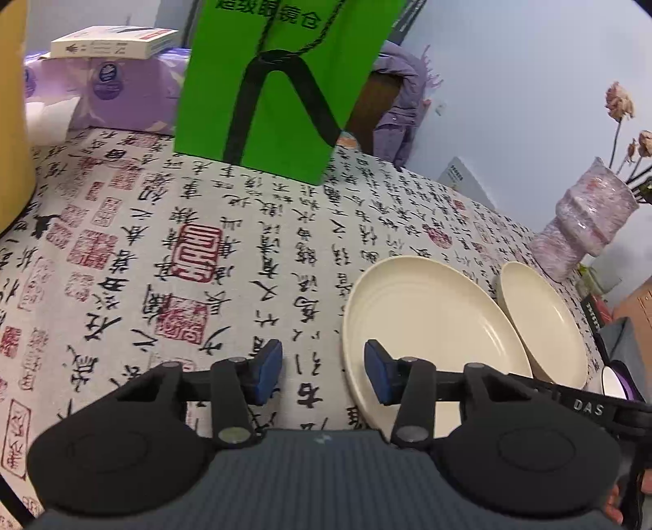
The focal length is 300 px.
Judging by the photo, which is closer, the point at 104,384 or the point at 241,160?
the point at 104,384

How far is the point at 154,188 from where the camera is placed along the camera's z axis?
238mm

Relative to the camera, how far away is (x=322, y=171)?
329 mm

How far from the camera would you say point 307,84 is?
0.835ft

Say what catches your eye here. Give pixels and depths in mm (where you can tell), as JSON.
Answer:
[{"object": "pink vase", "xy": [587, 220]}, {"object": "green paper bag", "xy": [277, 82], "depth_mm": 250}, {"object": "white box", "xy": [114, 41]}, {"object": "yellow jug", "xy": [12, 106]}]

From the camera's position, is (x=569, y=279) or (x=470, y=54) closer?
(x=569, y=279)

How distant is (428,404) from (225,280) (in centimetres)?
17.6

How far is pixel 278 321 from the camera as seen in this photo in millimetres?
211

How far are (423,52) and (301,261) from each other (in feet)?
7.80

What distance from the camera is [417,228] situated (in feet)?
1.20

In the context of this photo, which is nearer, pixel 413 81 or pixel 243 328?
pixel 243 328

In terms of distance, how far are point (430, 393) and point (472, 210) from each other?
0.50 m

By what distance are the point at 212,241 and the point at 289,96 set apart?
160 mm

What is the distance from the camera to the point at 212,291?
20.5 centimetres

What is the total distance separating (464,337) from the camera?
26.6 centimetres

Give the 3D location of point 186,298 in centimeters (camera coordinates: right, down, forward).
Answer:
(-9.4, 1.8, 19.3)

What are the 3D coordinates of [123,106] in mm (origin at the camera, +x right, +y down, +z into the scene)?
(-231, -189, 256)

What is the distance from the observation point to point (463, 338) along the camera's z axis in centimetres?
26.6
